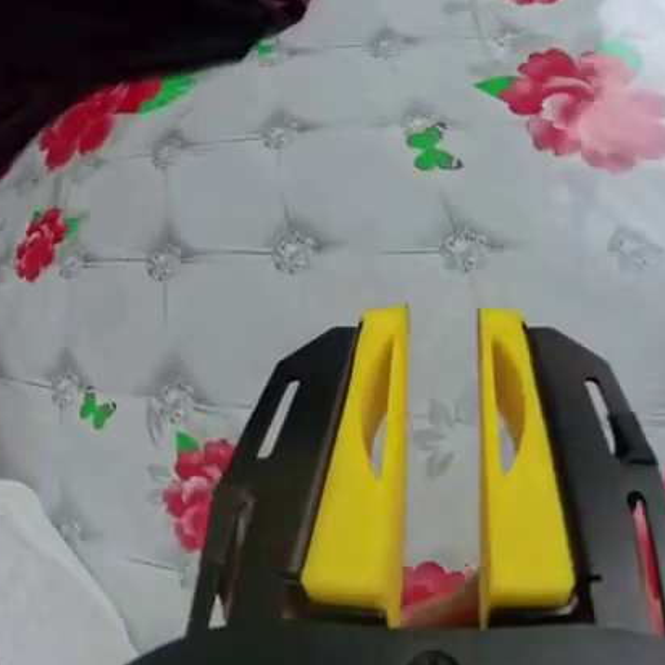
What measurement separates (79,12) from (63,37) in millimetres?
40

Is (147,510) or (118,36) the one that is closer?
(147,510)

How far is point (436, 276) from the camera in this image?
12.26 inches

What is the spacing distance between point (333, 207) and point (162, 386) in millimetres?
196

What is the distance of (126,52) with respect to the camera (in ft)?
1.612

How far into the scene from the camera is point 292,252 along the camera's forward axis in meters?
0.351

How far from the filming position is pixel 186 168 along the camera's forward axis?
1.363 feet

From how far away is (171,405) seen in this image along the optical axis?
0.345 metres

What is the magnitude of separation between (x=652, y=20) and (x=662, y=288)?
1.065 feet

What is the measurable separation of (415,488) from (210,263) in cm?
23.8

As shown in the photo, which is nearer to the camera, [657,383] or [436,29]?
[657,383]

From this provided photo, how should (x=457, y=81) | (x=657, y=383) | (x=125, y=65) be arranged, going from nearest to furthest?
(x=657, y=383)
(x=457, y=81)
(x=125, y=65)

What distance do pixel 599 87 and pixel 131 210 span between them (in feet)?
1.494

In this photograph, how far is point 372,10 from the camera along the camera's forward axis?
423mm

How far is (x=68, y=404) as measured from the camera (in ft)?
1.237

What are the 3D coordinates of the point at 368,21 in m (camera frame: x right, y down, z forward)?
(0.027, -0.331, 0.418)

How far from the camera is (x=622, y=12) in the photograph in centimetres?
33.9

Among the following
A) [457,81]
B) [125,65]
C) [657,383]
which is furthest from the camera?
[125,65]

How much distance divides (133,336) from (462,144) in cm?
31.8

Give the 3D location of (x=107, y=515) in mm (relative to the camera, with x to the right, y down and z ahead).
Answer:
(-187, 146, 336)

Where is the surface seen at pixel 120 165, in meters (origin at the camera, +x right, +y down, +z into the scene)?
(-0.235, -0.175, 0.450)

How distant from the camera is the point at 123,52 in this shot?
0.493m
